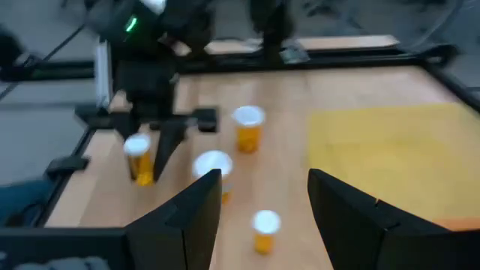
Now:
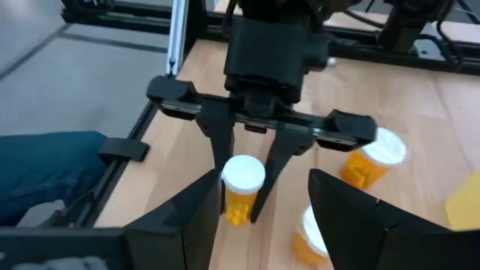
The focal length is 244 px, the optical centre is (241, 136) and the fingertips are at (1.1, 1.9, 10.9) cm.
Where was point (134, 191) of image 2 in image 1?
[79, 192]
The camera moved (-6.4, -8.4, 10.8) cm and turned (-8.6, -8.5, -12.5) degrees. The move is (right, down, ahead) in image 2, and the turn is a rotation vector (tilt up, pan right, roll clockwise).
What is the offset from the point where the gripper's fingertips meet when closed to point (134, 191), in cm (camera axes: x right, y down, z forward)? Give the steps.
Same point in image 1: (79, 192)
Lens distortion: small
With the camera's turn undone = (79, 192) rotated by (8.6, 8.5, 12.5) degrees = (125, 123)
Shift in y = 123 - 191 = -68 px
Pixels from centre = 123 - 136 = -13 px
Depth = (focal length × move down - pixels from centre × move ahead) / shift = (244 × (-8.4) - (-13) × 10.8) / (-68) = (-2049.6 - (-140.4)) / (-68) = -1909.2 / (-68) = 28.1 cm
Right of the camera = (x - centre x) × depth / focal length = (134 - 241) × 28.1 / 244 = -12.3 cm
Down from the camera = (y - centre y) × depth / focal length = (191 - 136) × 28.1 / 244 = 6.3 cm
From the fingertips = (right, down, depth) - fingertips = (-12.3, 6.3, 28.1) - (1.1, 1.9, 10.9) = (-13.4, 4.4, 17.2) cm
Between the fingers? no
